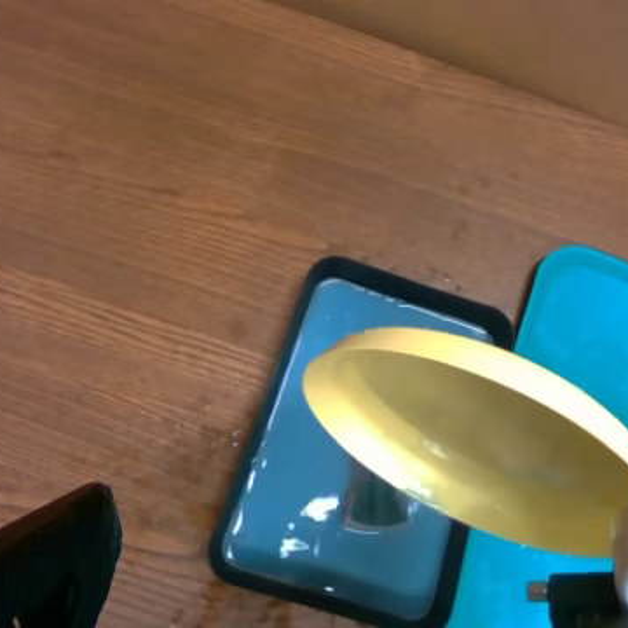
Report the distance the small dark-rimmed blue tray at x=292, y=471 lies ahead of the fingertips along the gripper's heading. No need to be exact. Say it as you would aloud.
two hundred ninety millimetres
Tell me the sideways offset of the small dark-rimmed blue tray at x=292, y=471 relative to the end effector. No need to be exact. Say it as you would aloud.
eighty-four millimetres left
